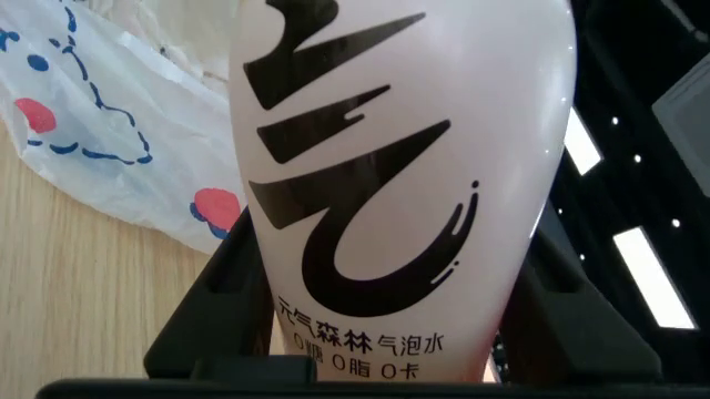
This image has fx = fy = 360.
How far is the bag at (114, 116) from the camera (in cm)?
15.3
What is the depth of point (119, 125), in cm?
14.6
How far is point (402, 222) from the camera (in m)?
0.063
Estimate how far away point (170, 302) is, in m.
0.180
